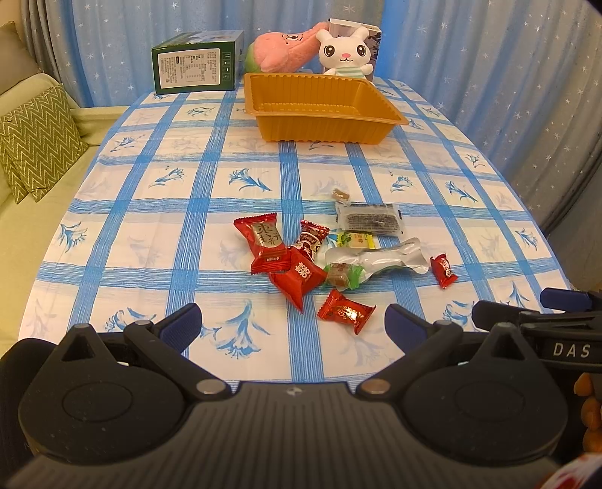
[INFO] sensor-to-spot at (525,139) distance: 32.3in
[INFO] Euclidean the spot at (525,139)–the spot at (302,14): 39.6in
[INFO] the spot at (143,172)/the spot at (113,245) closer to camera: The spot at (113,245)
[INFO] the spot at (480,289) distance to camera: 11.5in
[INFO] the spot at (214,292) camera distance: 10.5in
